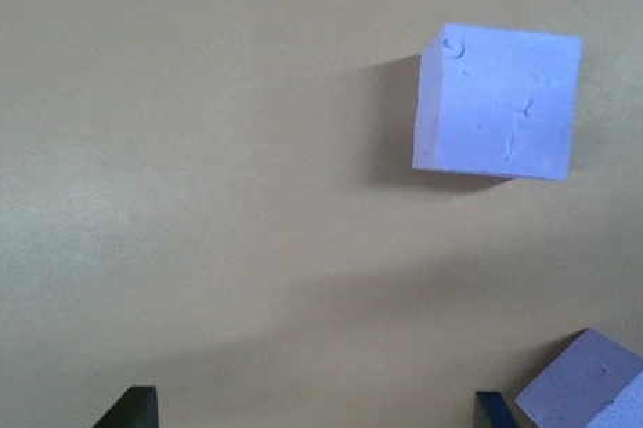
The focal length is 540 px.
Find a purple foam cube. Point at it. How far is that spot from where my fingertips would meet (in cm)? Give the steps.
Where the fingertips would meet: pixel (316, 418), depth ~ 16.4 cm
Purple foam cube: pixel (498, 89), depth ~ 22.8 cm
Forward = object depth - fingertip depth = 22.8 - 16.4 = 6.4 cm
Right of the fingertips ~ 7.4 cm
Down from the fingertips ~ -11.6 cm
Straight-line distance = sqrt(forward**2 + right**2 + down**2) = sqrt(6.4**2 + 7.4**2 + (-11.6)**2) = 15.2 cm
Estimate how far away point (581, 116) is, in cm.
29.0
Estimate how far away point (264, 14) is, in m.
0.278
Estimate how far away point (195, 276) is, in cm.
28.6
